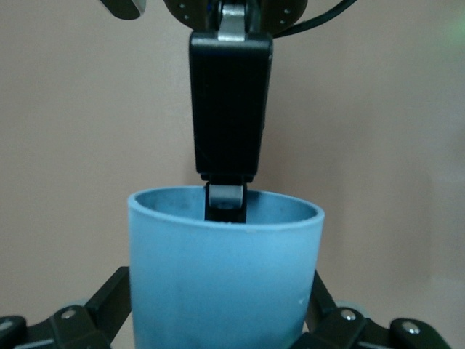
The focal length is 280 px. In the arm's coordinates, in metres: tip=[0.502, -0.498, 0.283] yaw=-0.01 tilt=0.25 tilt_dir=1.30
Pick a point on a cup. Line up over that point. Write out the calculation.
Cup: pixel (215, 285)
Spot straight below the gripper: (217, 284)
Gap right in the picture: about 0.000 m
Gap up in the picture: about 0.013 m
Picture right, in the arm's axes = (cos(yaw), sin(yaw)) = (cos(-0.01), sin(-0.01)) = (1.000, -0.010)
Picture up, in the arm's axes = (-sin(yaw), cos(yaw)) = (0.010, 1.000)
Move = gap right * picture right + gap up * picture up = 0.000 * (1.000, -0.010) + 0.013 * (0.010, 1.000) = (0.000, 0.013) m
Target = tip + move = (0.502, -0.498) + (0.000, 0.013) = (0.502, -0.485) m
Distance to move = sqrt(0.000^2 + 0.013^2) = 0.013 m
Lined up already (within 0.02 m)? 0.013 < 0.02, so yes
